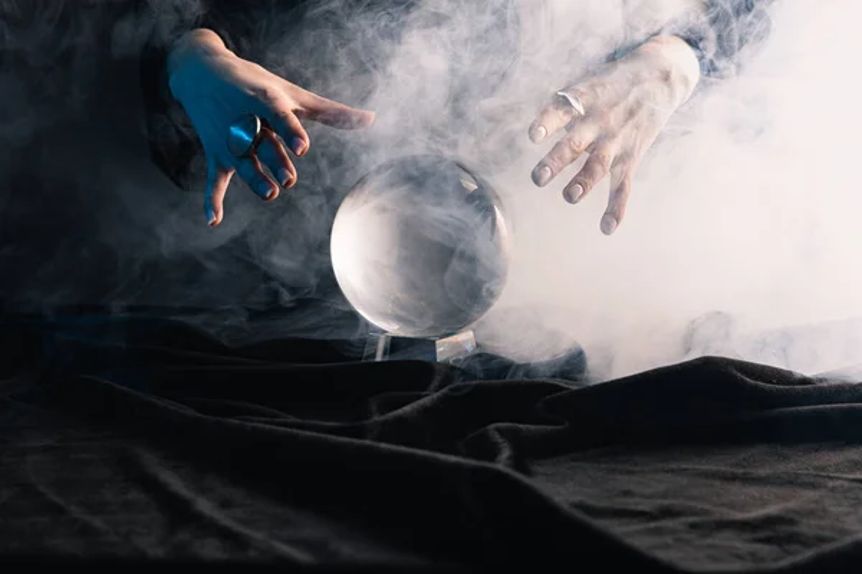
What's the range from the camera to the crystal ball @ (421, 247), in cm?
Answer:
The crystal ball @ (421, 247) sits about 112.3 cm away.
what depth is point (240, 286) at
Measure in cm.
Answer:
About 146.9 cm.
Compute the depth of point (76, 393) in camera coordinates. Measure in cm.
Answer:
Somewhere near 113.6 cm.
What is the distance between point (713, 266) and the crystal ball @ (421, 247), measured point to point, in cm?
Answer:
Approximately 52.0 cm.
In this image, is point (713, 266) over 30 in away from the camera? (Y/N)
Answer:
Y
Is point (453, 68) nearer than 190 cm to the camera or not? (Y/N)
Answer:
Y
